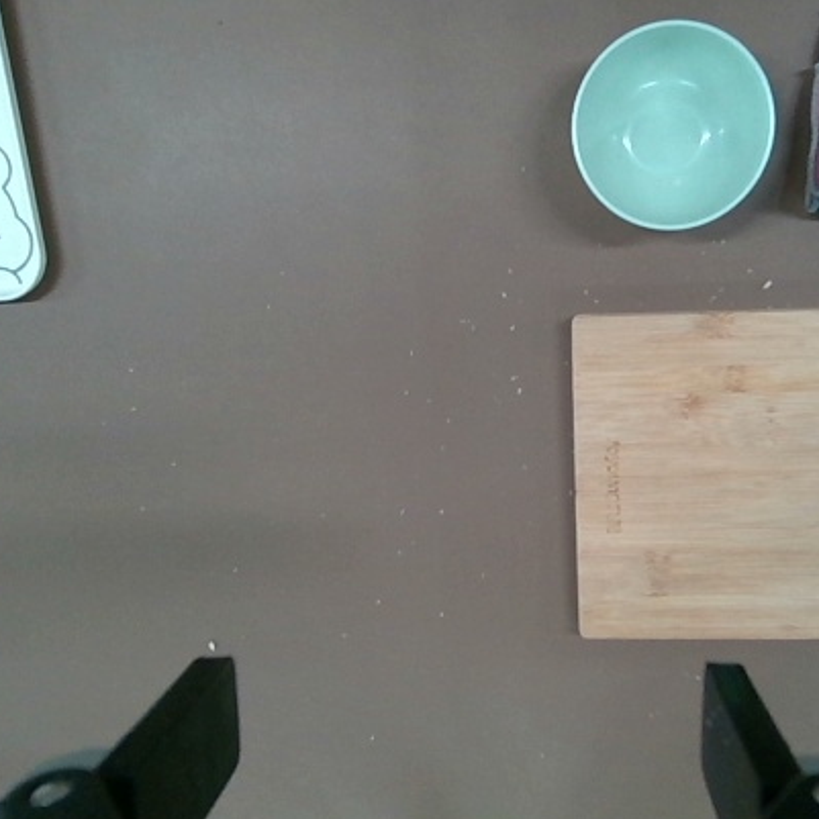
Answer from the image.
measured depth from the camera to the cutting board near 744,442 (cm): 54.4
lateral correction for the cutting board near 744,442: right
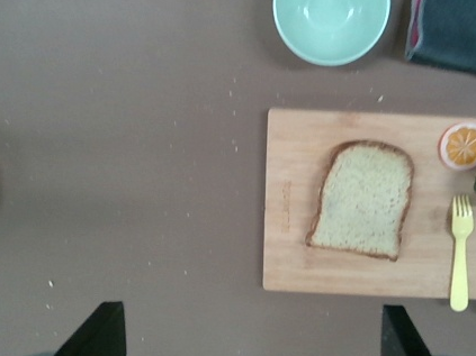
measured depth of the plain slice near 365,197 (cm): 52.1
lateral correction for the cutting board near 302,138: right
